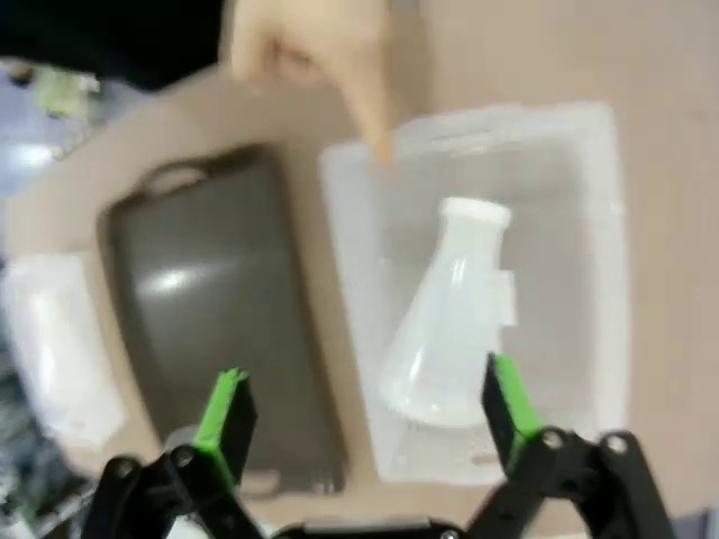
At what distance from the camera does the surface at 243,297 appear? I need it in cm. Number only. 42.7
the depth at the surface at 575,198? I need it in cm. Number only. 31.1
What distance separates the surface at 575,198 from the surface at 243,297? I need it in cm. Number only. 34.3
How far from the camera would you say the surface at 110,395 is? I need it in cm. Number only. 53.4
